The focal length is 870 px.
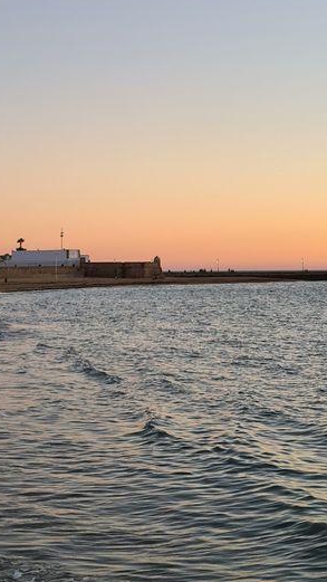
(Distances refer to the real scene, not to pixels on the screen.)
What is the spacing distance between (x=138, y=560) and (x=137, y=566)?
14.0 inches

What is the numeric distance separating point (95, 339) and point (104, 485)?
146 feet

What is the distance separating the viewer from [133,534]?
16964 mm

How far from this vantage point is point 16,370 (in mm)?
44065

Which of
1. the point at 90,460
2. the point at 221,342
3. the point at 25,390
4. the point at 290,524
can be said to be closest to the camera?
the point at 290,524

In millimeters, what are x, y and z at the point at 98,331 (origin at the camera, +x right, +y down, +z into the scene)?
(-5364, 3305, 72943)

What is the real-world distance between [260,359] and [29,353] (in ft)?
45.0

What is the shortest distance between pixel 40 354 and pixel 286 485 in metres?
33.2

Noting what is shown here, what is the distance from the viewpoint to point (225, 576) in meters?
14.9

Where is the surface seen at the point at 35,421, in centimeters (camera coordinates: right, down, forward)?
(-416, 419, 2888)

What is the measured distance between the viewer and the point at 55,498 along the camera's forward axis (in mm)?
19309

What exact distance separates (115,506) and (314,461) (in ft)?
22.6

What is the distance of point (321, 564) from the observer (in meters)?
15.8

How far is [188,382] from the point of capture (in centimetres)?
4014

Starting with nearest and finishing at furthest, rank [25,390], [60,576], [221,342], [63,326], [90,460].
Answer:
[60,576], [90,460], [25,390], [221,342], [63,326]

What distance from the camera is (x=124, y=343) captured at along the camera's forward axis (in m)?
61.7

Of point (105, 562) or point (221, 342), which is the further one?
point (221, 342)

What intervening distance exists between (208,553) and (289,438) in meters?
11.2

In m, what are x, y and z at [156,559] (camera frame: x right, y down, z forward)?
(-0.13, 4.52, 15.62)

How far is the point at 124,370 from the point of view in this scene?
45.0 m

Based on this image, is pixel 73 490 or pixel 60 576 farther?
pixel 73 490

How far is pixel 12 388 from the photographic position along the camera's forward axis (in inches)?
1459

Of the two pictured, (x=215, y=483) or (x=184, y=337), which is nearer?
(x=215, y=483)
